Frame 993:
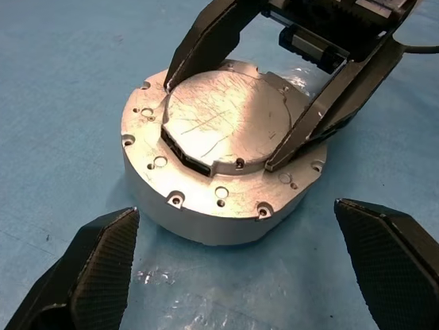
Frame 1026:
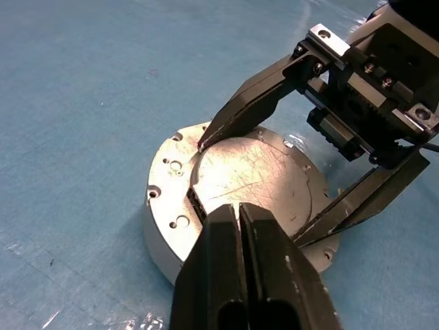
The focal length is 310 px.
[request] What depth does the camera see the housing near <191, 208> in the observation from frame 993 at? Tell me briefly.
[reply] 11.4 cm, roughly.
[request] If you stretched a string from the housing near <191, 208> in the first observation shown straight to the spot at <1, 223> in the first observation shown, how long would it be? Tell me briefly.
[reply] Around 9.6 cm.
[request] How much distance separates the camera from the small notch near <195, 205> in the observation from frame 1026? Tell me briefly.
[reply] About 12.9 cm from the camera.
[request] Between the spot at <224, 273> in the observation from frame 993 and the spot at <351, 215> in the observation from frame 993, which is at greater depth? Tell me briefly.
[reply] It's the spot at <224, 273> in the observation from frame 993.
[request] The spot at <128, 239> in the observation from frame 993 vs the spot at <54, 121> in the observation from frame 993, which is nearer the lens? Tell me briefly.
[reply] The spot at <128, 239> in the observation from frame 993 is closest.
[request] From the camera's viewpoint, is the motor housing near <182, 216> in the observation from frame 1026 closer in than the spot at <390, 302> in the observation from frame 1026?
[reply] Yes
